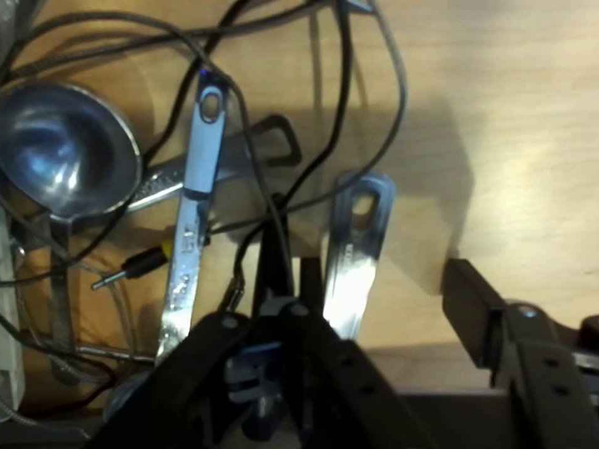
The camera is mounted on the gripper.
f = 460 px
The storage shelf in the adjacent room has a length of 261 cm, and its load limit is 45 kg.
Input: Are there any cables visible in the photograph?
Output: Yes, dark cables are visible.
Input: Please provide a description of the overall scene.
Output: Several metal utensils, including a round-bowled measuring spoon or scoop, lie on a light wooden surface among tangled dark cables. A cable with a black and yellow plug is also visible on the left. Dark mechanical gripper parts extend into the view from the bottom and the right.
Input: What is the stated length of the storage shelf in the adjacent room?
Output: The stated length of the storage shelf is 261 cm.
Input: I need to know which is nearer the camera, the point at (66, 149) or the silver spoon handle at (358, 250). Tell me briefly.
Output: I'd say the point at (66, 149).
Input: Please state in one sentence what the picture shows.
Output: The picture shows metal utensils and tangled cables on a light wooden surface, with dark gripper parts in the foreground.
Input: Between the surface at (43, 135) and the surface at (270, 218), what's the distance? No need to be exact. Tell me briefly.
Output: ~0.07 meters
